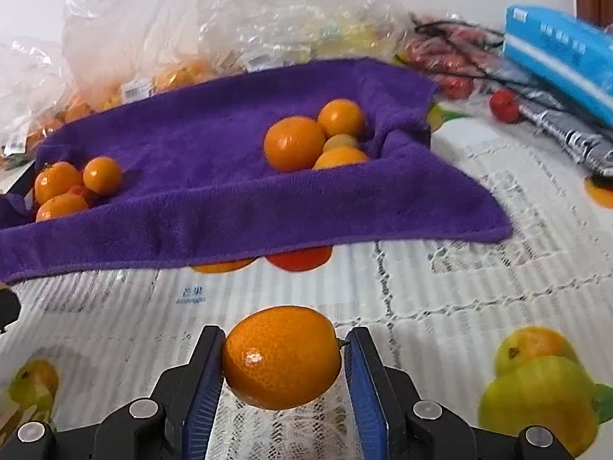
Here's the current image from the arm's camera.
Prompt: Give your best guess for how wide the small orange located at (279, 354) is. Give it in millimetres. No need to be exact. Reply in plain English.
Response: Approximately 34 mm.

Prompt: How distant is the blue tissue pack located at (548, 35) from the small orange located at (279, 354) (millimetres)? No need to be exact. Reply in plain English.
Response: Roughly 340 mm.

